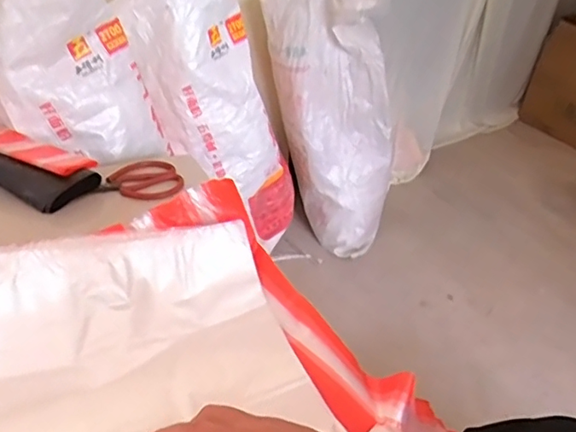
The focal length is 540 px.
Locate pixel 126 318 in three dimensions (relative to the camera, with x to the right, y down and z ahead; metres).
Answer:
(-0.154, 0.097, 0.513)

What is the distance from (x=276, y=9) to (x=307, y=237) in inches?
23.80

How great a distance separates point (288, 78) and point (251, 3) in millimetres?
304

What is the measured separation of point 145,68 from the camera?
3.681 feet

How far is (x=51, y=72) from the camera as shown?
36.15 inches

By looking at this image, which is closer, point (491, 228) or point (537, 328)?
point (537, 328)

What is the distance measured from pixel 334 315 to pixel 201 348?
774 millimetres

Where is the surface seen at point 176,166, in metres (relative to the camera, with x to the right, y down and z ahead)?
(-0.197, -0.086, 0.950)

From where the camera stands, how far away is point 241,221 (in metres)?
0.579

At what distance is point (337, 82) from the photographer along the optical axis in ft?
4.308

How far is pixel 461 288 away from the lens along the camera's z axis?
1462 mm

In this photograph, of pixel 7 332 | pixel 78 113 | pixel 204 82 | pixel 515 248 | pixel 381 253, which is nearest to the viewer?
pixel 7 332

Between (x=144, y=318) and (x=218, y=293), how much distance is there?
0.080 metres

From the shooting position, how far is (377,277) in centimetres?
143.3

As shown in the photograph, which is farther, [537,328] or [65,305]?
[537,328]

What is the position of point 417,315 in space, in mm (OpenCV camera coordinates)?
(312, 239, 1313)

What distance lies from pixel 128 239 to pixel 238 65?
2.344 feet

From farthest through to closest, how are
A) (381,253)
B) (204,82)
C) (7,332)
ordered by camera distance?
(381,253) → (204,82) → (7,332)

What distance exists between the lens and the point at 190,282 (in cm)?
55.3

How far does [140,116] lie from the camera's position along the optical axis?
3.364 feet

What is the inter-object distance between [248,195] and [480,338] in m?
0.662

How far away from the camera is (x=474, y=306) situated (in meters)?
1.428

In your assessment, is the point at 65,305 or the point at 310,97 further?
the point at 310,97
